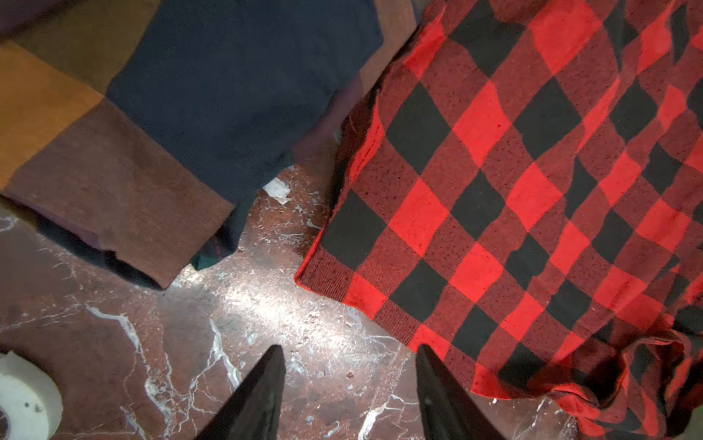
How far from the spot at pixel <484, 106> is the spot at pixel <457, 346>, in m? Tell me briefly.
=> I'd say 0.185 m.
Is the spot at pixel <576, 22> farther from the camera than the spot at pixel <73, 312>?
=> yes
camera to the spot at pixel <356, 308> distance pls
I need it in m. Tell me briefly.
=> 0.178 m.
